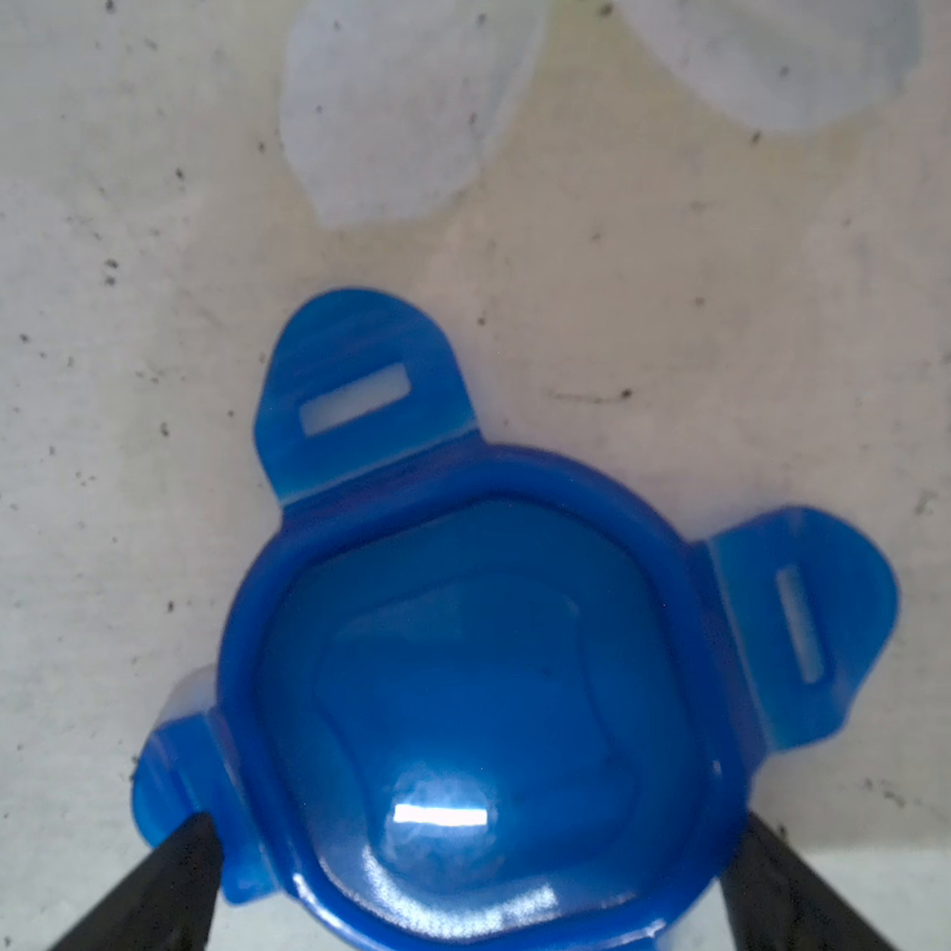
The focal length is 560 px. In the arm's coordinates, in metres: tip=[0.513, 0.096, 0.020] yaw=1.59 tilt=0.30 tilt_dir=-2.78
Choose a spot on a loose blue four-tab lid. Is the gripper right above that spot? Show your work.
Loose blue four-tab lid: at (476, 709)
Spot straight below the gripper: (469, 833)
Error right in the image: about 0.001 m
Error up in the image: about 0.024 m
Image right, in the arm's axes = (cos(yaw), sin(yaw)) = (cos(1.59), sin(1.59)) = (-0.019, 1.000)
Image up, in the arm's axes = (-sin(yaw), cos(yaw)) = (-1.000, -0.019)
Move = error right * image right + error up * image up = 0.001 * (-0.019, 1.000) + 0.024 * (-1.000, -0.019) = (-0.024, 0.001) m
Target = tip + move = (0.513, 0.096) + (-0.024, 0.001) = (0.489, 0.097) m
Length of the move = sqrt((-0.024)^2 + 0.001^2) = 0.024 m
Lined up (within 0.02 m)? 0.024 >= 0.02, so no
